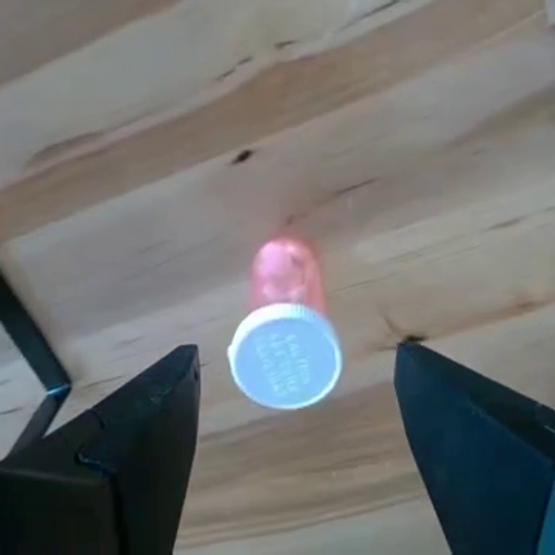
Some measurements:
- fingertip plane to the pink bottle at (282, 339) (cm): 0.7
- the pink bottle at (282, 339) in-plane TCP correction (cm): left by 0.5 / up by 0.2
